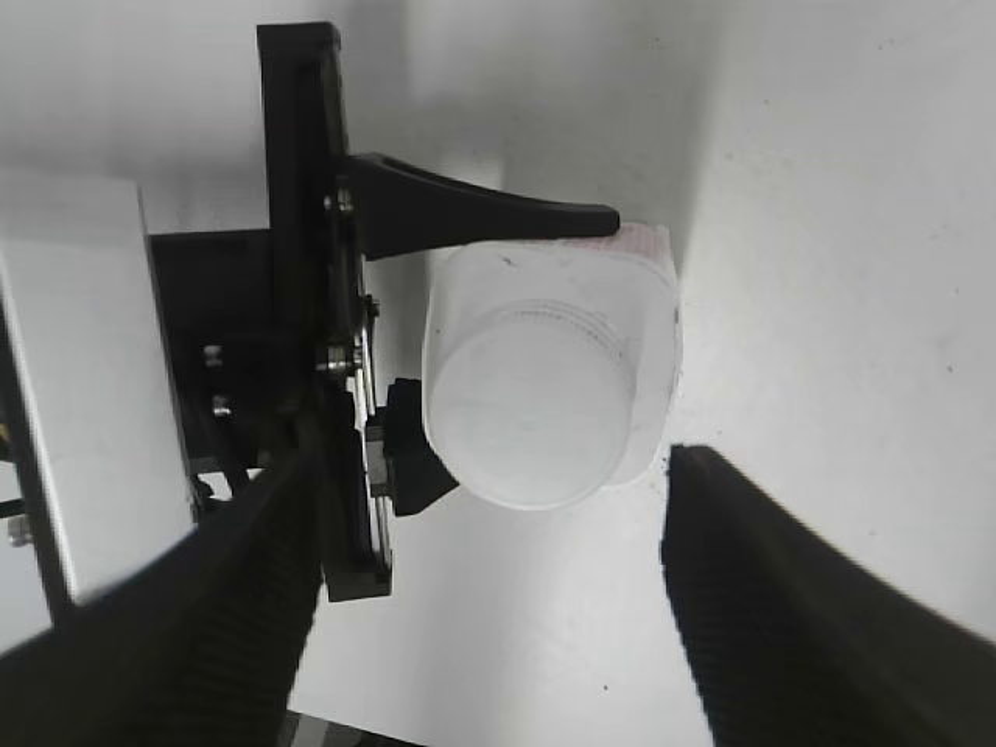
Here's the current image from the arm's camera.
Input: Which way should I slide the picture under the crop box to centre the bottle at x=652, y=333, right or left?
Output: Left.
Input: If the camera pans left, will the bottle at x=652, y=333 drift toward the middle of the frame?
Output: No.
